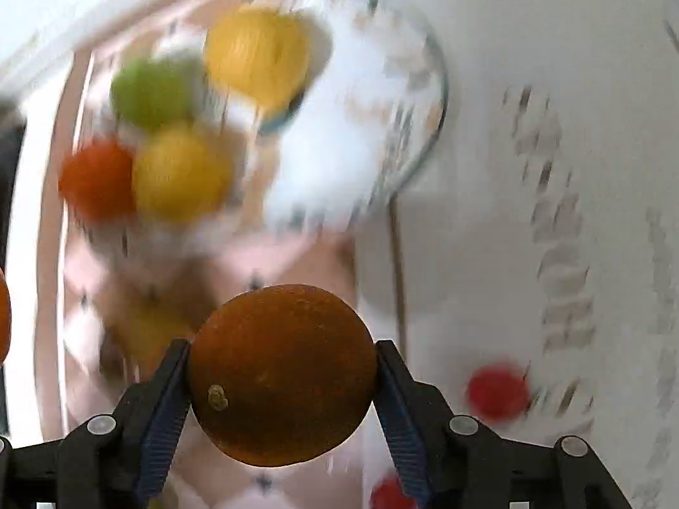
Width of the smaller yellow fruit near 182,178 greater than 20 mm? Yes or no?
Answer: yes
